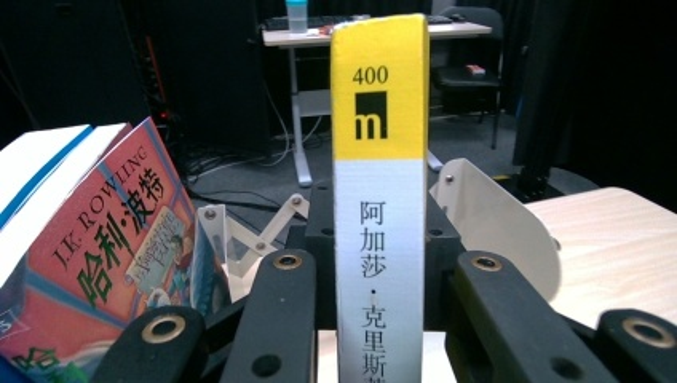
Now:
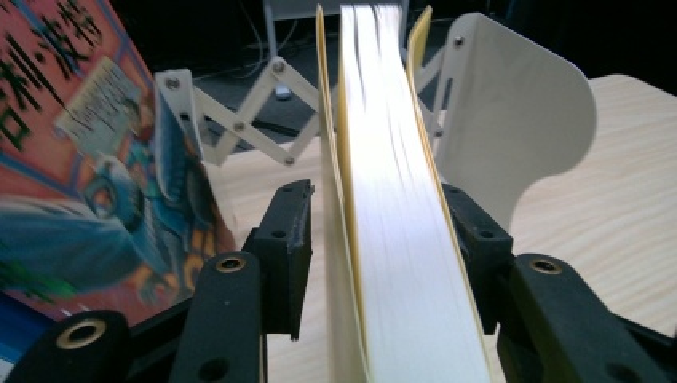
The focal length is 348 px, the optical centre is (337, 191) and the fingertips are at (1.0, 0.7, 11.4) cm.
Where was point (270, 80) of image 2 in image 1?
[289, 211]
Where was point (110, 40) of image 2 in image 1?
[169, 191]
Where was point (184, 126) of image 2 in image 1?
[215, 246]
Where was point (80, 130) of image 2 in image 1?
[141, 272]
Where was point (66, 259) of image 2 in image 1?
out of view
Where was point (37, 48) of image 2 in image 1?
[123, 216]
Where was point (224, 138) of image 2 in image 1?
[247, 255]
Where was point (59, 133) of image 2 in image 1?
[128, 279]
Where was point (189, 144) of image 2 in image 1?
[217, 261]
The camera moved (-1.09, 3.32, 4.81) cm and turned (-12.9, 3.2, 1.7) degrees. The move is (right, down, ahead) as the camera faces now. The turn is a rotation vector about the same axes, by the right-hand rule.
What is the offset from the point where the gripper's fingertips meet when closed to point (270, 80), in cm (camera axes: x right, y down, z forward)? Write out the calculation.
Match in image 1: (289, 211)
Lens distortion: small
With the camera's turn undone = (289, 211) rotated by (12.9, -3.2, -1.7) degrees = (268, 134)
Shift in y = 134 − 80 = 54 px
Pixels from centre = 134 − 191 = -57 px
Depth = (focal length × move down − pixels from centre × move ahead) ÷ shift = (348 × 3.32 − (-57) × 4.81) ÷ 54 = (1155.36 − (-274.17)) ÷ 54 = 1429.53 ÷ 54 = 26.5 cm
Right of the camera = (x − centre x) × depth ÷ focal length = (270 − 337) × 26.5 ÷ 348 = -5.1 cm
Down from the camera = (y − centre y) × depth ÷ focal length = (80 − 191) × 26.5 ÷ 348 = -8.5 cm
Offset = (right, down, depth) − fingertips = (-5.1, -8.5, 26.5) − (1.0, 0.7, 11.4) = (-6.1, -9.2, 15.1) cm
Is that point where the fingertips would close? no
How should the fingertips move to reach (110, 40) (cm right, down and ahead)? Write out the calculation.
Match in image 1: (169, 191)
Lens distortion: small
With the camera's turn undone = (169, 191) rotated by (12.9, -3.2, -1.7) degrees = (139, 116)
Shift in y = 116 − 40 = 76 px
Pixels from centre = 116 − 191 = -75 px
Depth = (focal length × move down − pixels from centre × move ahead) ÷ shift = (348 × 3.32 − (-75) × 4.81) ÷ 76 = (1155.36 − (-360.75)) ÷ 76 = 1516.11 ÷ 76 = 19.9 cm
Right of the camera ≈ -13.1 cm
Down from the camera ≈ -8.8 cm
Offset = (right, down, depth) − fingertips = (-13.1, -8.8, 19.9) − (1.0, 0.7, 11.4) = (-14.1, -9.5, 8.5) cm
Is that point where the fingertips would close? no
